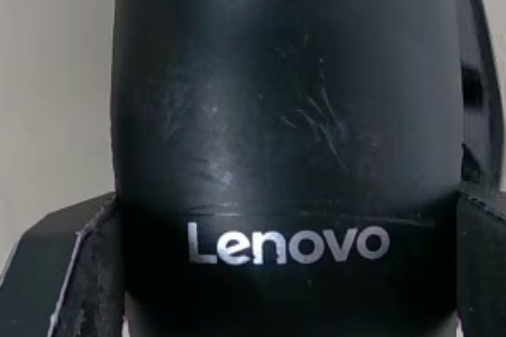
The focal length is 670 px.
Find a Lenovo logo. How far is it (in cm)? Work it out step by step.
Position in the image: (238, 248)
Endpoints: (188, 243), (388, 247)
Size in the image = sqrt((388 - 188)**2 + (247 - 243)**2) = 200 px
True size ~ 2.6 cm
Distance = focal length * true size / size in the image = 670 * 2.6 / 200 = 8.7 cm
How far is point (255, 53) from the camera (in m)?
0.091
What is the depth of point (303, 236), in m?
0.085
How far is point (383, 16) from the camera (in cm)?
9.4
